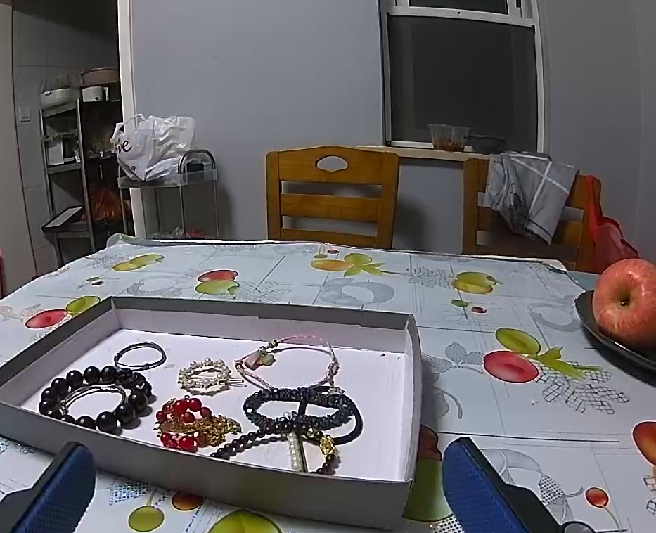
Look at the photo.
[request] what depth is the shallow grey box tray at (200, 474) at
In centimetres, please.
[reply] 19.1cm.
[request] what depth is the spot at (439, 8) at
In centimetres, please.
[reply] 125.9cm.
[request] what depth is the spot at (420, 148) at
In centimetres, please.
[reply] 134.3cm.
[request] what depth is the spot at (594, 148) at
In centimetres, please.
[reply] 120.5cm.
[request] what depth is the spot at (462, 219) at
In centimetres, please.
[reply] 135.3cm.
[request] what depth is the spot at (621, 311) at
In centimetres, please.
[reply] 33.5cm.
